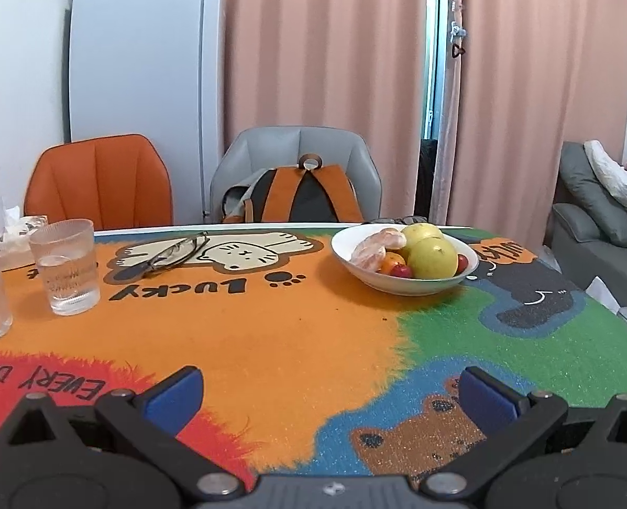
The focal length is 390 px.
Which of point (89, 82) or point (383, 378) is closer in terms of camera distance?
point (383, 378)

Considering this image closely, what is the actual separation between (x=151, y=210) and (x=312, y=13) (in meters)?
1.110

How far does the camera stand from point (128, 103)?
1.111 m

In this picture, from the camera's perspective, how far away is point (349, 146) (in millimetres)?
1076

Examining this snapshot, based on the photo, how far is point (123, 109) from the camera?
1113 mm

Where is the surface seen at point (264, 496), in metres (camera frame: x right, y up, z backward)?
(-0.008, -0.037, -0.052)

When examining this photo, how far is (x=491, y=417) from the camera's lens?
10.3 cm

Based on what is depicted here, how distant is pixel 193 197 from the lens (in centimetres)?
124.8

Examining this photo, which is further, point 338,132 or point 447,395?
point 338,132

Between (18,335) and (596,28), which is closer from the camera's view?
(18,335)

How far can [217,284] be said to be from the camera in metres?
0.492

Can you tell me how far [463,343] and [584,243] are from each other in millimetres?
1878

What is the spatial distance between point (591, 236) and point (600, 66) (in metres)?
1.092

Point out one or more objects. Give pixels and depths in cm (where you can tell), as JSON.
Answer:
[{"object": "white fruit bowl", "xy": [403, 284], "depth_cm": 43.8}, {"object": "cartoon tablecloth", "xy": [259, 336], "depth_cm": 38.7}, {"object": "grey chair", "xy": [295, 153]}, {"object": "backpack", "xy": [300, 195], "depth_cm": 97.6}, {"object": "white refrigerator", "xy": [143, 85], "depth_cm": 110.0}, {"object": "orange chair", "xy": [101, 185], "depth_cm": 107.7}]

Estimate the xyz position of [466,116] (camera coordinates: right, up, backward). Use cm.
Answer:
(73.0, 67.6, -169.9)

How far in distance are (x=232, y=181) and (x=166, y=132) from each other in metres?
0.359

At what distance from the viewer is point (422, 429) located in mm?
271

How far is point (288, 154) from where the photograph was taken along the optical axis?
1101 mm
